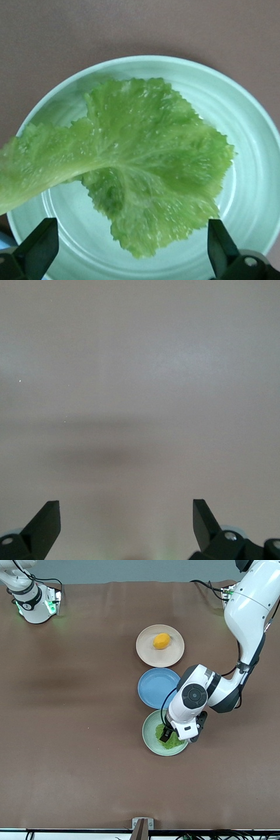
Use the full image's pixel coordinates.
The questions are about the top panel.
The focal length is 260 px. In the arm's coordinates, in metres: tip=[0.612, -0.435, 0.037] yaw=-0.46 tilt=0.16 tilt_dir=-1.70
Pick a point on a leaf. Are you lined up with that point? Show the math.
Leaf: at (141, 167)
Spot straight below the gripper: (133, 218)
Error right in the picture ≈ 0.007 m
Error up in the picture ≈ 0.038 m
Picture right, in the arm's axes = (cos(yaw), sin(yaw)) = (cos(-0.46), sin(-0.46)) = (0.896, -0.444)
Picture up, in the arm's axes = (-sin(yaw), cos(yaw)) = (0.444, 0.896)
Move = error right × picture right + error up × picture up = 0.007 × (0.896, -0.444) + 0.038 × (0.444, 0.896) = (0.023, 0.031) m
New position = tip + move = (0.612, -0.435) + (0.023, 0.031) = (0.635, -0.404) m
Distance to move = √(0.023² + 0.031²) = 0.039 m
Lined up (within 0.02 m)? 0.039 ≥ 0.02, so no
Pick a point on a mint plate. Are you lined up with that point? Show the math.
Mint plate: at (258, 174)
Spot straight below the gripper: (133, 218)
Error right in the picture ≈ 0.093 m
Error up in the picture ≈ 0.026 m
Picture right, in the arm's axes = (cos(yaw), sin(yaw)) = (cos(-0.46), sin(-0.46)) = (0.896, -0.444)
Picture up, in the arm's axes = (-sin(yaw), cos(yaw)) = (0.444, 0.896)
Move = error right × picture right + error up × picture up = 0.093 × (0.896, -0.444) + 0.026 × (0.444, 0.896) = (0.095, -0.018) m
New position = tip + move = (0.612, -0.435) + (0.095, -0.018) = (0.707, -0.453) m
Distance to move = √(0.095² + (-0.018)²) = 0.097 m
Lined up (within 0.02 m)? 0.097 ≥ 0.02, so no
